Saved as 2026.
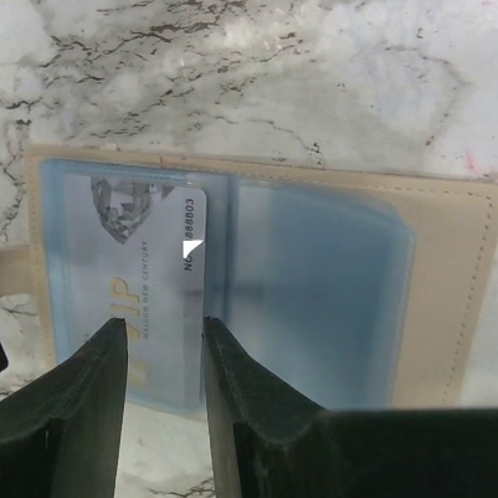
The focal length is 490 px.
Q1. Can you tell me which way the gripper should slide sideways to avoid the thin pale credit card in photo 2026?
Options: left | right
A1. right

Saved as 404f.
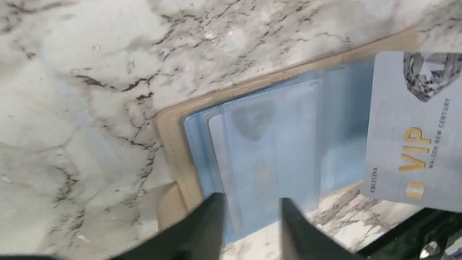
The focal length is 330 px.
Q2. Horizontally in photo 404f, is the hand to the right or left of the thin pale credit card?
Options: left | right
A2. left

